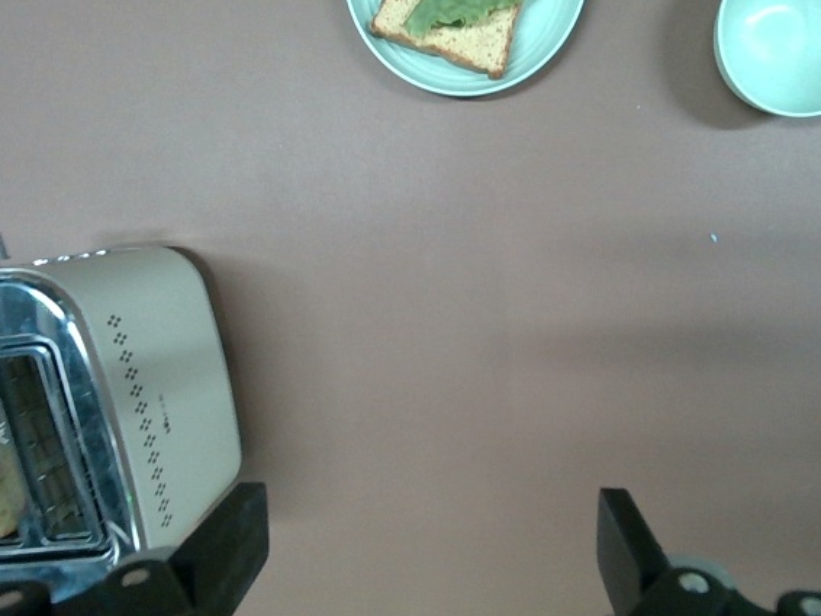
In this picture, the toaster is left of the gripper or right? Left, that's it.
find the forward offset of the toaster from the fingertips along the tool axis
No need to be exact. Roughly 217 millimetres.
